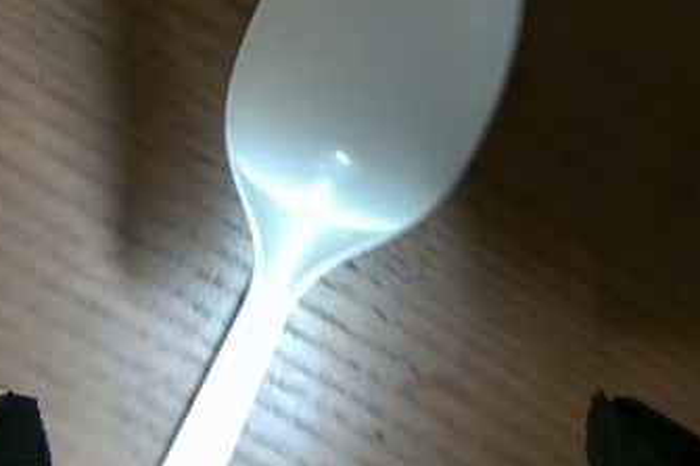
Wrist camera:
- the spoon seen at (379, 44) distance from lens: 9.8 centimetres
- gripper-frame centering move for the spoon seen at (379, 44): right by 1.1 centimetres / up by 4.8 centimetres
